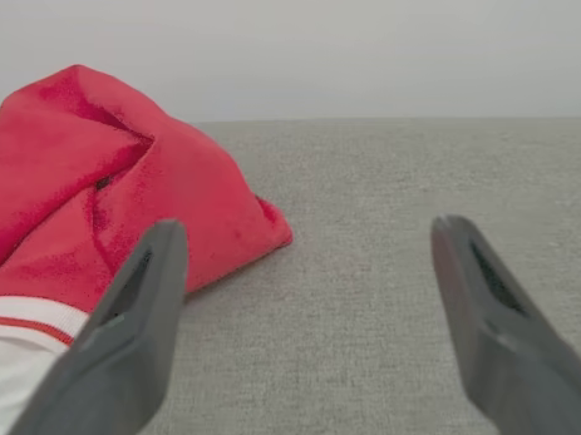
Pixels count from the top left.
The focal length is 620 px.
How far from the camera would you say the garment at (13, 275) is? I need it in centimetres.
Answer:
around 25.6 centimetres
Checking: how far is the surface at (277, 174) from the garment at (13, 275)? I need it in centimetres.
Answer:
around 17.5 centimetres
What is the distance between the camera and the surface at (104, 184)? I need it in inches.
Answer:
around 11.5 inches
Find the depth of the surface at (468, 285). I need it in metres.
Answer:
around 0.090 metres
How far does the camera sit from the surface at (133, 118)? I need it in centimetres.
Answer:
around 29.7 centimetres
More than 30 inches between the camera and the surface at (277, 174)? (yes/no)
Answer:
no
